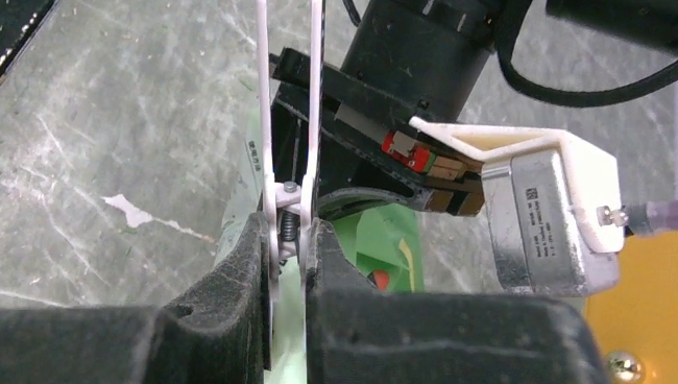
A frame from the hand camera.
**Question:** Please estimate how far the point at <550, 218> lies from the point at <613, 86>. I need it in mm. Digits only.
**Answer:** 577

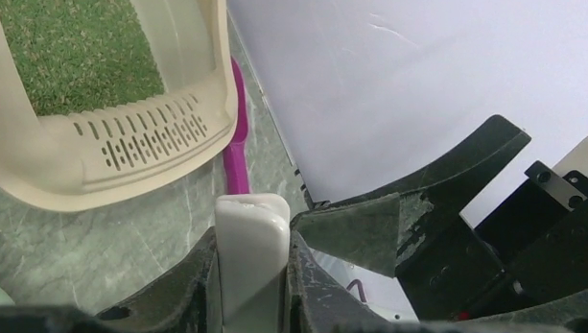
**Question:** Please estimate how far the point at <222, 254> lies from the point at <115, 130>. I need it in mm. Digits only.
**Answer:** 260

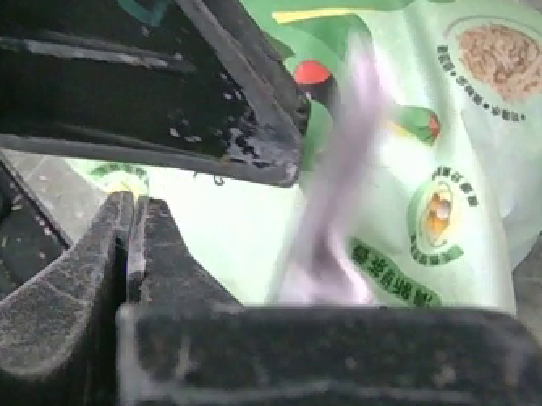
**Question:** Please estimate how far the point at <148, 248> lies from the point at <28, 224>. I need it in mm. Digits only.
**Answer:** 405

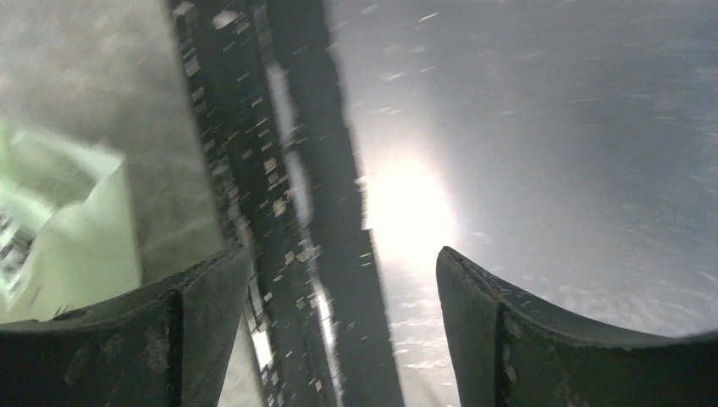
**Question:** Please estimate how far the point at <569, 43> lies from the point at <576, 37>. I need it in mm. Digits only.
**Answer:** 7

